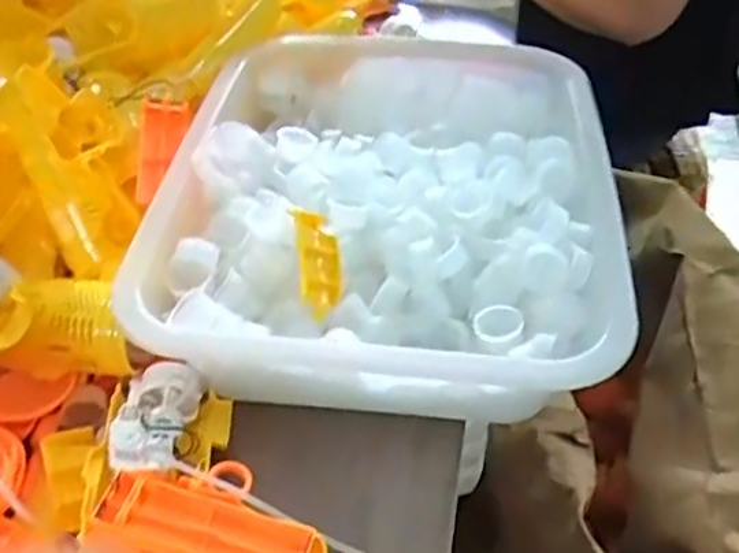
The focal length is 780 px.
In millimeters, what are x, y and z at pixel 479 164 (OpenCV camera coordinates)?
(81, -82, 577)

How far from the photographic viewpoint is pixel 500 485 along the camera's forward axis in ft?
2.229

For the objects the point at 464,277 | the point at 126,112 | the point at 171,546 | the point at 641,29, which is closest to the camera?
the point at 171,546

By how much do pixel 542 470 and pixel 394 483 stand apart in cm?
23.3

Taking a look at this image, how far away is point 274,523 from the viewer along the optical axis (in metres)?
0.415

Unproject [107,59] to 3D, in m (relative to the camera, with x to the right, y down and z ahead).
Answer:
(-0.210, -0.174, 0.629)

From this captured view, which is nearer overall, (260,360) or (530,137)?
(260,360)

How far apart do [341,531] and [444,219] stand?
214 millimetres

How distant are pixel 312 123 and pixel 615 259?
0.277 metres

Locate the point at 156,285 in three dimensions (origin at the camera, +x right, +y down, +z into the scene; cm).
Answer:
(-12.9, 0.5, 47.5)

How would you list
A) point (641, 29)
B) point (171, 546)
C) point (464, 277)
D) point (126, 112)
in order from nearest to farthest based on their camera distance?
point (171, 546) < point (464, 277) < point (126, 112) < point (641, 29)

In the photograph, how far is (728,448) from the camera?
0.644m

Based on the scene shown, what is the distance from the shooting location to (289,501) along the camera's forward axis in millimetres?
439

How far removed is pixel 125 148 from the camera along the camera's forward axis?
1.925 ft

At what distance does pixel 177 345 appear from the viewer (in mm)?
431

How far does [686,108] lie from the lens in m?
1.044

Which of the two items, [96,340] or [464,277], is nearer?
[96,340]

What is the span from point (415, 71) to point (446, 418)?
0.315 m

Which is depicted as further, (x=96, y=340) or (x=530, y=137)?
(x=530, y=137)

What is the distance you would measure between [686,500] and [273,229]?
15.29 inches

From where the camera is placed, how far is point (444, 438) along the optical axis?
0.480 metres

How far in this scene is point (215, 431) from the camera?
1.517ft

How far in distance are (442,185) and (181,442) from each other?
26.0cm
